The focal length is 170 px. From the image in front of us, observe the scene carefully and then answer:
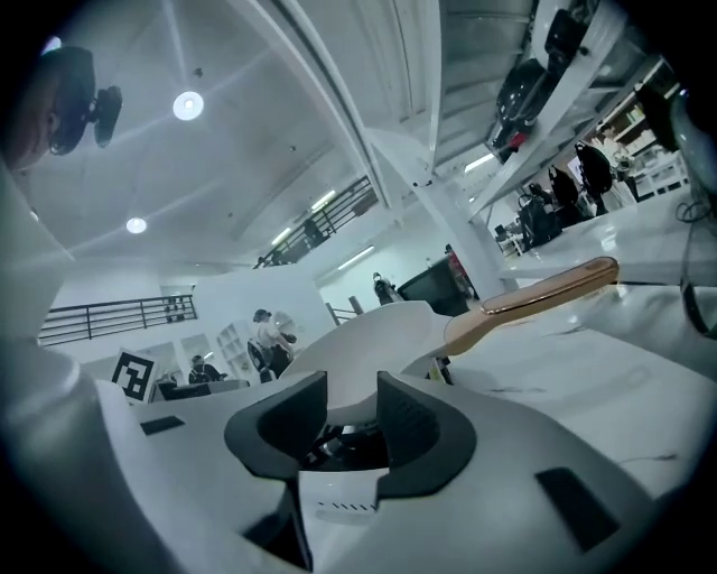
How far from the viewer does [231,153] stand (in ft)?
10.639

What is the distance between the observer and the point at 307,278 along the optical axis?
2773 mm

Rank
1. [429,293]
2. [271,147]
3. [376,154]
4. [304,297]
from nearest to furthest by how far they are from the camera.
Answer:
1. [429,293]
2. [376,154]
3. [304,297]
4. [271,147]

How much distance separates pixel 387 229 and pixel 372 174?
8.056ft

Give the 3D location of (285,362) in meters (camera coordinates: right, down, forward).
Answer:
(-0.940, 0.995, 2.005)

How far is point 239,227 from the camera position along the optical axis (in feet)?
18.574

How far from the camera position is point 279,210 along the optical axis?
616.0 centimetres

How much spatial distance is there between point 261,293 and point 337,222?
271.0 centimetres

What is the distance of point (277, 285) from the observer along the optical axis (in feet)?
9.227

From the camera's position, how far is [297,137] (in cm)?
390.9

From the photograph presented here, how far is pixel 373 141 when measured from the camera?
1370 millimetres

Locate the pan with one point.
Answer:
(375, 338)

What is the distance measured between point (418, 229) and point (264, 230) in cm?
622.5

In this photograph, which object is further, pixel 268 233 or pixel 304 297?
pixel 268 233

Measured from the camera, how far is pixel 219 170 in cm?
344.7

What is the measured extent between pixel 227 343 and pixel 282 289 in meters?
1.944

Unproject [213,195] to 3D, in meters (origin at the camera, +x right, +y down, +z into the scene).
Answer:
(-4.503, -2.856, 3.964)

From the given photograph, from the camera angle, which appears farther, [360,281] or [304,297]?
[360,281]
